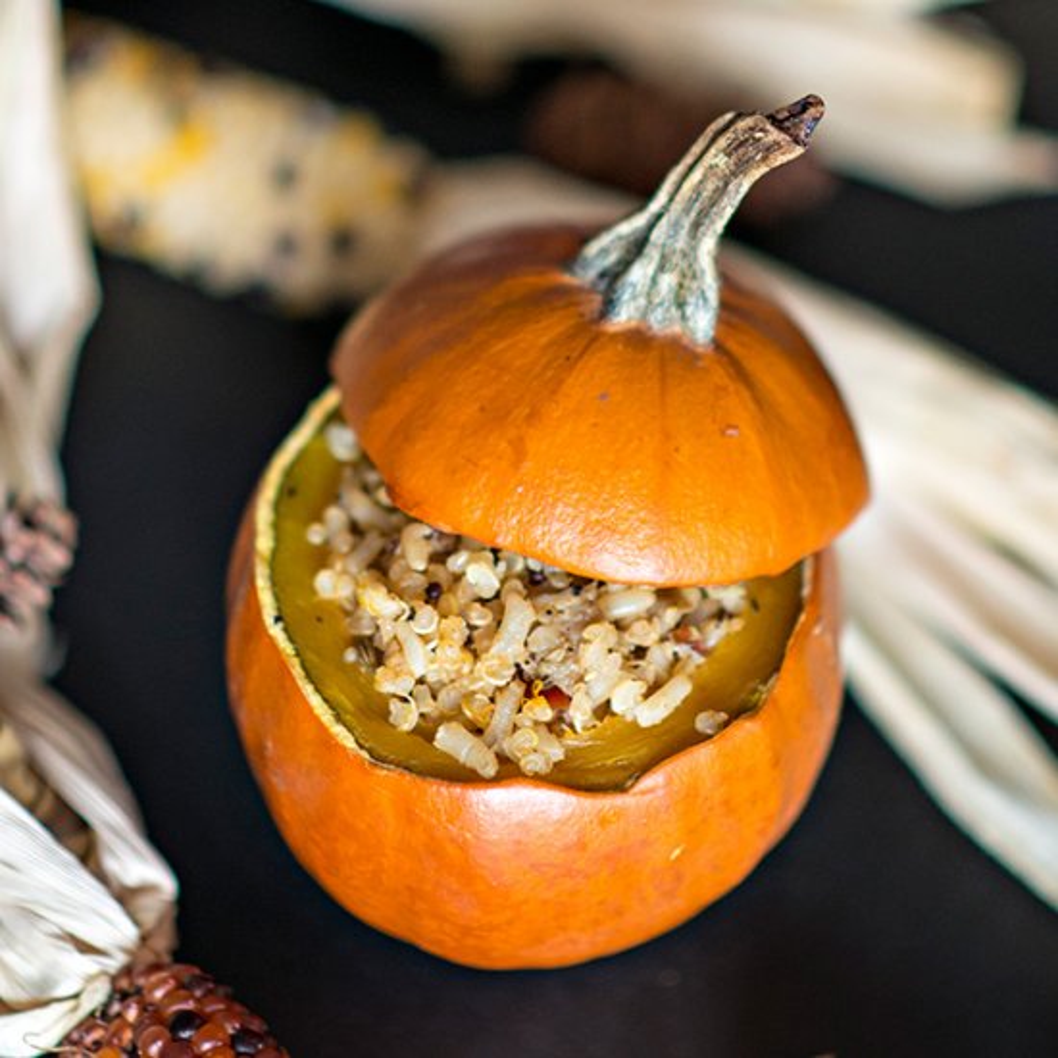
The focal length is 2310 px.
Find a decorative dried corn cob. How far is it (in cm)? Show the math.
Pixel: (235, 174)
Opposite edges: (70, 97), (404, 254)
Apparent size = √((404 - 70)² + (254 - 97)²) = 369 px
Physical size ≈ 7.2 cm
Distance = focal length × physical size / apparent size = 2310 × 7.2 / 369 = 45.1 cm
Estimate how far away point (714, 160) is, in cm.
32.3
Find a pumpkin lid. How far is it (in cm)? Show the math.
Pixel: (610, 389)
Opposite edges: (337, 381), (837, 393)
Apparent size = √((837 - 337)² + (393 - 381)²) = 500 px
Physical size ≈ 7.2 cm
Distance = focal length × physical size / apparent size = 2310 × 7.2 / 500 = 33.3 cm
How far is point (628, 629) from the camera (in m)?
0.332
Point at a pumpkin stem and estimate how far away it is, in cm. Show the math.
Pixel: (691, 224)
Opposite edges: (612, 320), (805, 97)
Apparent size = √((805 - 612)² + (320 - 97)²) = 295 px
Physical size ≈ 4.2 cm
Distance = focal length × physical size / apparent size = 2310 × 4.2 / 295 = 32.9 cm
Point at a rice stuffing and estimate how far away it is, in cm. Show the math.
Pixel: (503, 633)
Opposite edges: (318, 568), (726, 714)
Apparent size = √((726 - 318)² + (714 - 568)²) = 433 px
Physical size ≈ 6.2 cm
Distance = focal length × physical size / apparent size = 2310 × 6.2 / 433 = 33.1 cm
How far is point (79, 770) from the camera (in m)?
0.365
